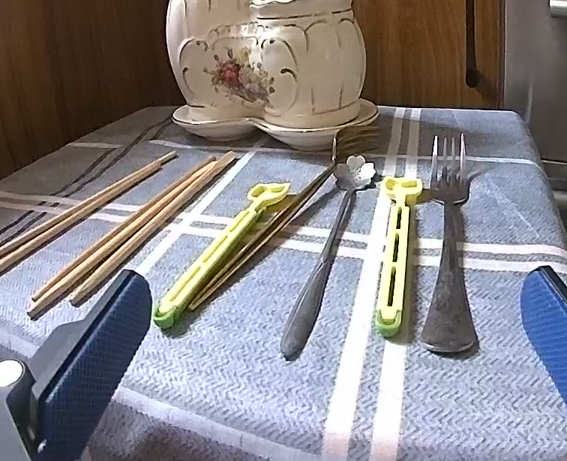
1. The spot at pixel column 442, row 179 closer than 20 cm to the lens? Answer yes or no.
no
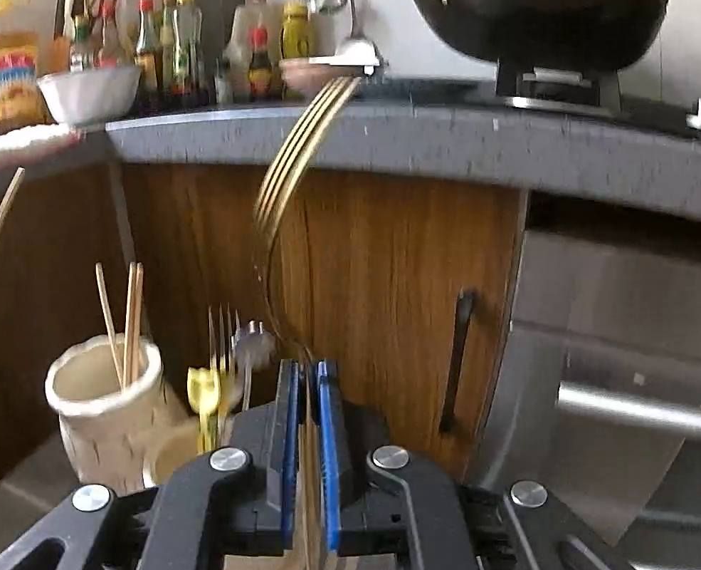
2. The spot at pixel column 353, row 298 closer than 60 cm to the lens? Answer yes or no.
yes
